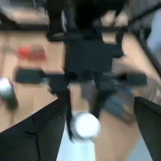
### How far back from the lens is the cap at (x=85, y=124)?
17.2 centimetres

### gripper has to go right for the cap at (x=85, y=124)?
no

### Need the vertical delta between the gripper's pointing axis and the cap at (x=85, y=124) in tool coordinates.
5.6 centimetres down

